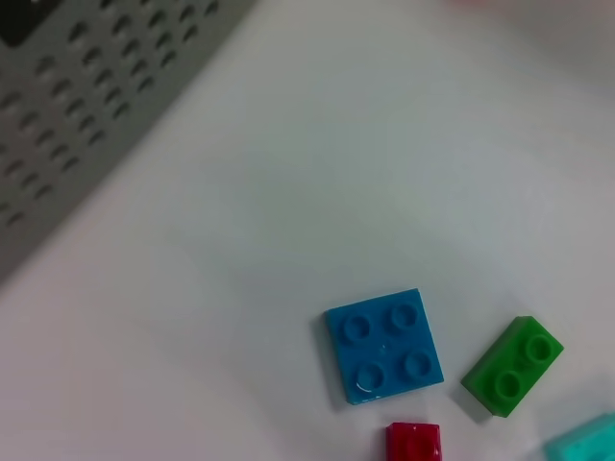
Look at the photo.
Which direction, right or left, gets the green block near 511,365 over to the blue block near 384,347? left
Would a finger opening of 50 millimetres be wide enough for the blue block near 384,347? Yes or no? yes
